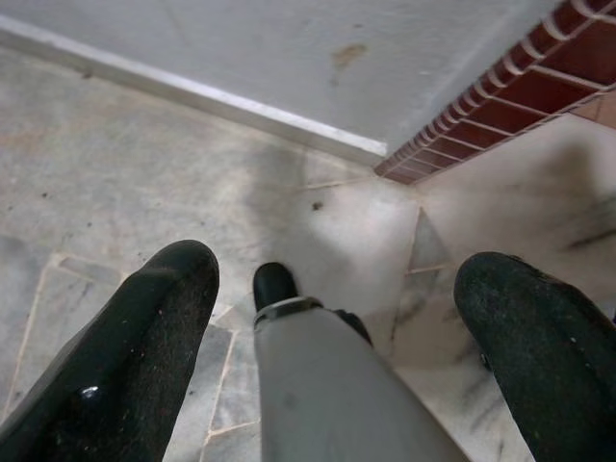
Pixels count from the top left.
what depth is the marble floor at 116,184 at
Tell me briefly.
Depth: 648mm.

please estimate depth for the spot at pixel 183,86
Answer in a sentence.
That's 571mm.

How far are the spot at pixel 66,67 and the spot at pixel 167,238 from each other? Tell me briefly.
330mm or so.

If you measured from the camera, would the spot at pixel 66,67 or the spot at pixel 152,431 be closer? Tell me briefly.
the spot at pixel 152,431

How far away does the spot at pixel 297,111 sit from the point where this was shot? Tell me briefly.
About 543mm.

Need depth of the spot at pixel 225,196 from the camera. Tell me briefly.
Estimated at 654mm.

